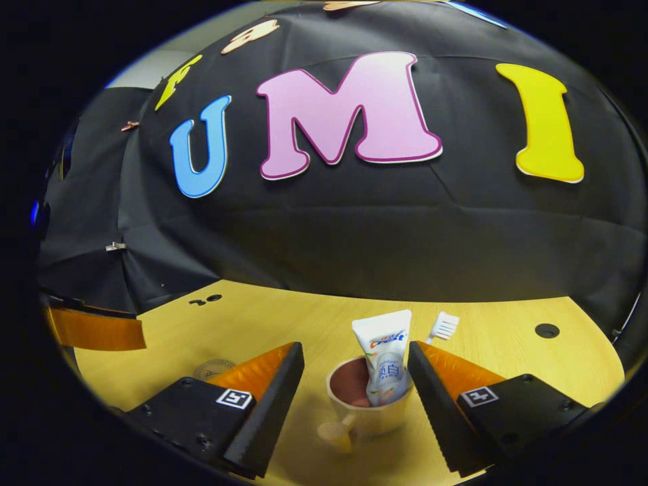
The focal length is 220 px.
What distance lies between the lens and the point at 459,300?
0.383 meters

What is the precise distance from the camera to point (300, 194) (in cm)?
43.7

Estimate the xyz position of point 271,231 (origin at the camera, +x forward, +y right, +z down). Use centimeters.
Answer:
(51.9, -12.8, -3.1)

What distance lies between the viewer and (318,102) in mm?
339

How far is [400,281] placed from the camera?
0.430 m

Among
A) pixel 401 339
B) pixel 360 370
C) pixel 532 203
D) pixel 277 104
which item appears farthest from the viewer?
pixel 277 104

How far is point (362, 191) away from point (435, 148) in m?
0.159

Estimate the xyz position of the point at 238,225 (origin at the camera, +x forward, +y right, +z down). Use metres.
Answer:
(0.560, -0.234, -0.056)

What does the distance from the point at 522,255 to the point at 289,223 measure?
0.498 meters

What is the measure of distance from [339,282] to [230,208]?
0.359 m

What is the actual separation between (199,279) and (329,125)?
77.5 centimetres

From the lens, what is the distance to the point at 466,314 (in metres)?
0.328

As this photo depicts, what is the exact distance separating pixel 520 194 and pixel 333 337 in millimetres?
448

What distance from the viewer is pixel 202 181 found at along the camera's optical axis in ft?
1.736

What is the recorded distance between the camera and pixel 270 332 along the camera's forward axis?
0.396 meters

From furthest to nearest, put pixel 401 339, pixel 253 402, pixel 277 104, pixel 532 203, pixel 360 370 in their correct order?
pixel 277 104
pixel 532 203
pixel 360 370
pixel 401 339
pixel 253 402

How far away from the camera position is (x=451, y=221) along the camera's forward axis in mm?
333

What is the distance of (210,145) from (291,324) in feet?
1.788

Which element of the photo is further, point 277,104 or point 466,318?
point 277,104

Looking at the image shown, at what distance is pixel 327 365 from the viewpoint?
0.279 meters

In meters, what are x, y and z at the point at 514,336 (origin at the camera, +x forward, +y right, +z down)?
(0.213, 0.299, 0.171)
